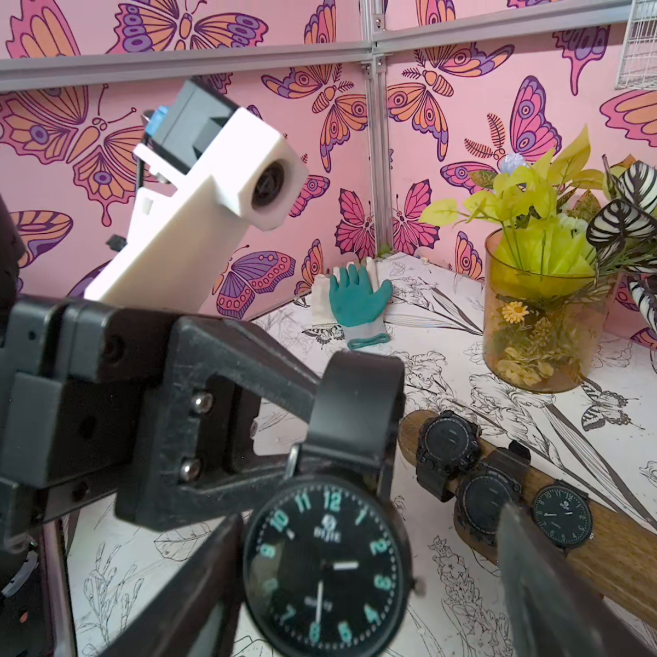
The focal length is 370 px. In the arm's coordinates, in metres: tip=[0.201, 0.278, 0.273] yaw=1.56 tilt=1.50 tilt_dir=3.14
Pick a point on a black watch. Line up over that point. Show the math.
Black watch: at (328, 562)
Spot straight below the gripper: (374, 533)
Error right in the image ≈ -0.008 m
Error up in the image ≈ -0.014 m
Image right, in the arm's axes = (cos(yaw), sin(yaw)) = (cos(1.56), sin(1.56)) = (0.011, 1.000)
Image up, in the arm's axes = (-sin(yaw), cos(yaw)) = (-1.000, 0.011)
Move = error right · image right + error up · image up = -0.008 · (0.011, 1.000) + (-0.014) · (-1.000, 0.011) = (0.014, -0.008) m
New position = tip + move = (0.201, 0.278) + (0.014, -0.008) = (0.215, 0.270) m
Distance to move = √(0.014² + (-0.008)²) = 0.016 m
Lined up already (within 0.02 m)? 0.016 < 0.02, so yes
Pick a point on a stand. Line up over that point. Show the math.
Stand: at (653, 568)
Spot straight below the gripper: (374, 533)
Error right in the image ≈ 0.168 m
Error up in the image ≈ 0.080 m, after correcting for the viewing angle (in raw pixels, the point is below the landing spot)
Image right, in the arm's axes = (cos(yaw), sin(yaw)) = (cos(1.56), sin(1.56)) = (0.011, 1.000)
Image up, in the arm's axes = (-sin(yaw), cos(yaw)) = (-1.000, 0.011)
Move = error right · image right + error up · image up = 0.168 · (0.011, 1.000) + 0.080 · (-1.000, 0.011) = (-0.078, 0.169) m
New position = tip + move = (0.201, 0.278) + (-0.078, 0.169) = (0.123, 0.447) m
Distance to move = √((-0.078)² + 0.169²) = 0.186 m
Lined up already (within 0.02 m)? 0.186 ≥ 0.02, so no
